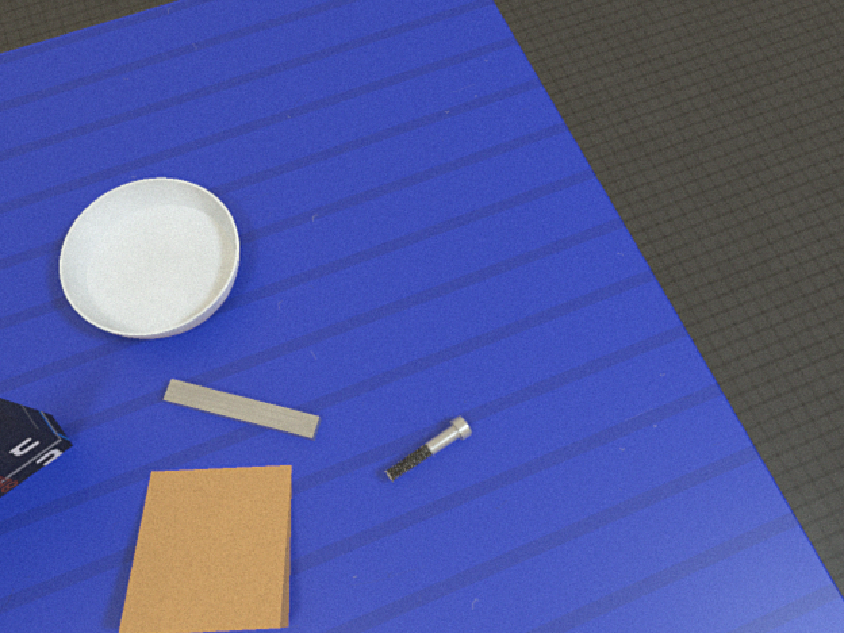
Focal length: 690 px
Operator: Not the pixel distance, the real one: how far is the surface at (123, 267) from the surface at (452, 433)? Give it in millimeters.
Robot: 218
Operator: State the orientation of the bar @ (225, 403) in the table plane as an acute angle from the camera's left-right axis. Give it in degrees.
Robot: 15
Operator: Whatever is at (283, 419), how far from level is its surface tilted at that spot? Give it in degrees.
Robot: 0
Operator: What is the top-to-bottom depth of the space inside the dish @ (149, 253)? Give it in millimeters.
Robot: 18
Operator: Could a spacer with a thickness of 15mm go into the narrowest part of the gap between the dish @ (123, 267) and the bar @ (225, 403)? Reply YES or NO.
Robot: YES.
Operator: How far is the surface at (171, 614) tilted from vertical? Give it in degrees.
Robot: 74
